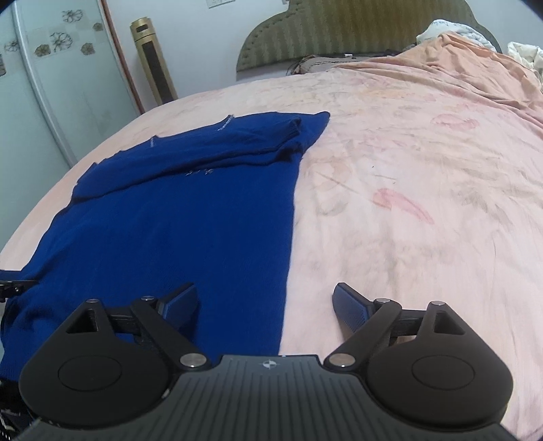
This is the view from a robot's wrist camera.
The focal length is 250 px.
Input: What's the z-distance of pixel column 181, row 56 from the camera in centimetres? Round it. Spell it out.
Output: One hundred twenty-eight centimetres.
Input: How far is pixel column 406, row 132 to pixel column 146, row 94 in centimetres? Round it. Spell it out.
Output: One hundred seventy-five centimetres.
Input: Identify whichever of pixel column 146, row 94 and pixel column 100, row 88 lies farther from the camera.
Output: Pixel column 146, row 94.
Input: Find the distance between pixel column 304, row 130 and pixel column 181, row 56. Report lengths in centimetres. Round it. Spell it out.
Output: One hundred fifty centimetres.
